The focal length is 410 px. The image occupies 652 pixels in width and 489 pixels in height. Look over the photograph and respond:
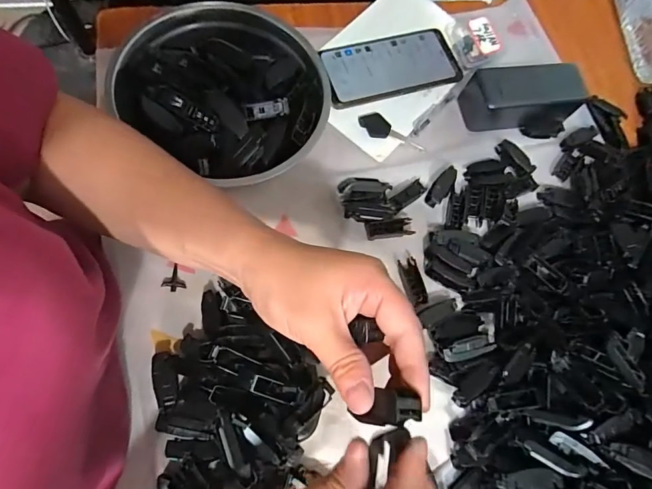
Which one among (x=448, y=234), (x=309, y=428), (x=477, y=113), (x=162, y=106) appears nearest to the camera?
(x=309, y=428)

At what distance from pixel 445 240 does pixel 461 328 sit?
8.9cm

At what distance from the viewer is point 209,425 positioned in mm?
341

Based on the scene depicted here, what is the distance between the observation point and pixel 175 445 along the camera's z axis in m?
0.332

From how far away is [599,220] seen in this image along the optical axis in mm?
447

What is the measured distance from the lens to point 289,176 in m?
0.439

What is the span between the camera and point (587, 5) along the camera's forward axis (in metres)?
0.563

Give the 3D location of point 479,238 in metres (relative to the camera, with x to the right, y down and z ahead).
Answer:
(0.159, -0.007, 0.431)

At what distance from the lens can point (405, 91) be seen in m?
0.482

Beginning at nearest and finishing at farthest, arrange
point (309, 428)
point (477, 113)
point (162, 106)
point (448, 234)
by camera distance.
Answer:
1. point (309, 428)
2. point (162, 106)
3. point (448, 234)
4. point (477, 113)

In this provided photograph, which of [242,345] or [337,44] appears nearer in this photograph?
[242,345]

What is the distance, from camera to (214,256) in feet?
0.819

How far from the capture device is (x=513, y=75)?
463 mm

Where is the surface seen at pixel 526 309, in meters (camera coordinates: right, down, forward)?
(0.192, 0.062, 0.398)

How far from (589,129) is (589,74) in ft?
0.471

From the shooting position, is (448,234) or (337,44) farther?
(337,44)

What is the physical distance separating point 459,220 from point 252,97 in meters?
0.245

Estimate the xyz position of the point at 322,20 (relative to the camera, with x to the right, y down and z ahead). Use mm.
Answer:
(-4, -276, 508)

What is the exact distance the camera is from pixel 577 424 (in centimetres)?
33.6

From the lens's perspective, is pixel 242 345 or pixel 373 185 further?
pixel 373 185

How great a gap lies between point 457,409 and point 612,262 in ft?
0.716

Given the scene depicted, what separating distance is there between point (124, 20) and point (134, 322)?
1.124ft

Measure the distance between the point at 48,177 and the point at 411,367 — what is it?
25.8cm
